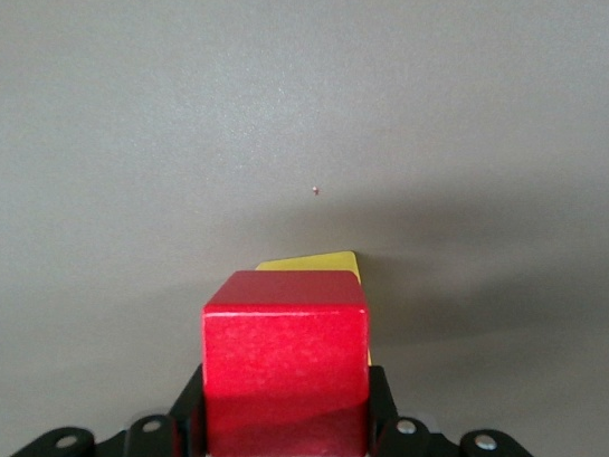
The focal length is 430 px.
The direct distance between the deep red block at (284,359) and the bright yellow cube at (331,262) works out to 88 millimetres.
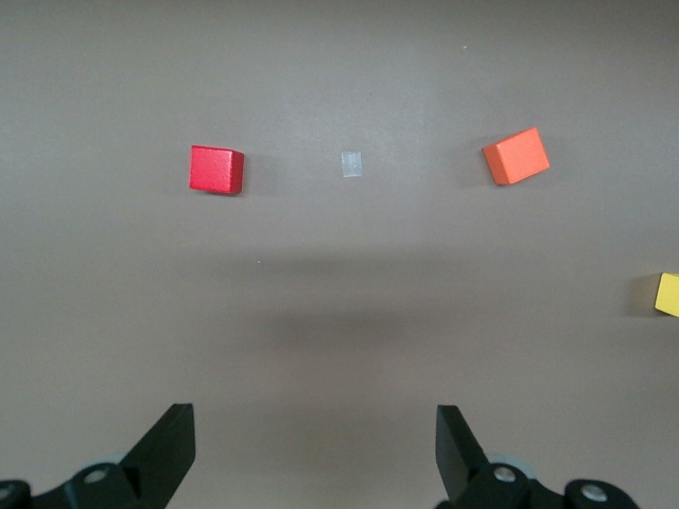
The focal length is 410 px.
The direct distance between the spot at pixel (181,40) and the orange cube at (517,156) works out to 415 millimetres.
